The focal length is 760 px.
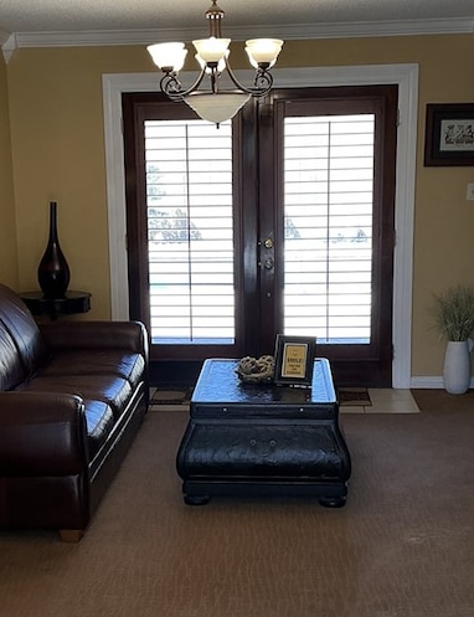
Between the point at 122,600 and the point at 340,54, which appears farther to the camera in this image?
the point at 340,54

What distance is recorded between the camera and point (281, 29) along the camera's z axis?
4799 mm

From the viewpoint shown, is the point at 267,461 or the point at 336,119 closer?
the point at 267,461

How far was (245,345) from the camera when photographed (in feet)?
17.3

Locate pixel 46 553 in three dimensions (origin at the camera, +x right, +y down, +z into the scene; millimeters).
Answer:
(-773, 991, 3113)

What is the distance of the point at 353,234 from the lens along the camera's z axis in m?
5.09

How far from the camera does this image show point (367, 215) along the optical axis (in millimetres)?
5061

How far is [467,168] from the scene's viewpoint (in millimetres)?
4948

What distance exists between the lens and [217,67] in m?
3.58

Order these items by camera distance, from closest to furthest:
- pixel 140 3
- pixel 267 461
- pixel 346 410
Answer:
pixel 267 461 → pixel 140 3 → pixel 346 410

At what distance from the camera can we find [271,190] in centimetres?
509

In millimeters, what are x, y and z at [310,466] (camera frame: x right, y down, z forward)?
(333, 707, 3427)

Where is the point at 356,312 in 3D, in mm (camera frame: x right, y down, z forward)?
(824, 23, 5192)

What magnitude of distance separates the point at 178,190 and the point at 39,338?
1411mm

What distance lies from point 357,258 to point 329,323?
1.60 feet

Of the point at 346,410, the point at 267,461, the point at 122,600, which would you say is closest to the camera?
the point at 122,600

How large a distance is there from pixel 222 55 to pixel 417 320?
2.49 metres

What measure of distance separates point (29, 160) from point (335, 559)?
3.48m

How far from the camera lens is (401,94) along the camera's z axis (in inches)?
193

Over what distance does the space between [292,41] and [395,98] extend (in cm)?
77

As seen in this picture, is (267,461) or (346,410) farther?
(346,410)

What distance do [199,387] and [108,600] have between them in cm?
117

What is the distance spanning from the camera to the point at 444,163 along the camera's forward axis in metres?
4.94
